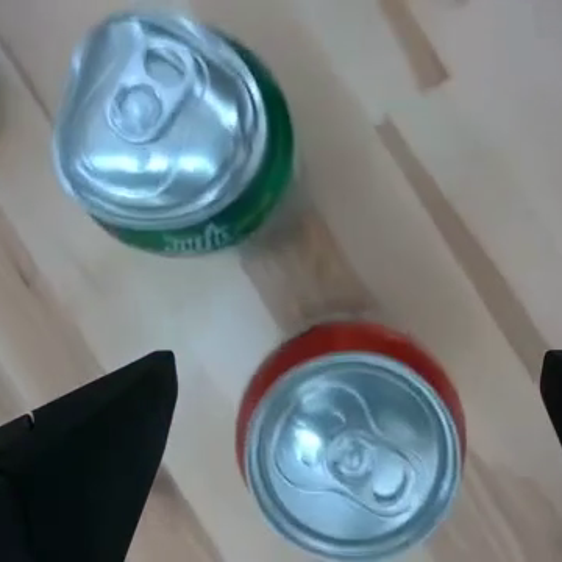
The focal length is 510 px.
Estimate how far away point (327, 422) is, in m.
0.12
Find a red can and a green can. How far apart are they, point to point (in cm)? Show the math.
Red can: pixel (347, 450), depth: about 12.1 cm
Green can: pixel (170, 145), depth: about 11.6 cm
Offset across the image: about 8.2 cm
Depth offset = 12.1 - 11.6 = 0.5 cm
Total distance = sqrt(offset across the image^2 + depth offset^2) = sqrt(8.2^2 + 0.5^2) = 8.2 cm
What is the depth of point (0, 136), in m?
0.24
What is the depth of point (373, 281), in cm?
24.0
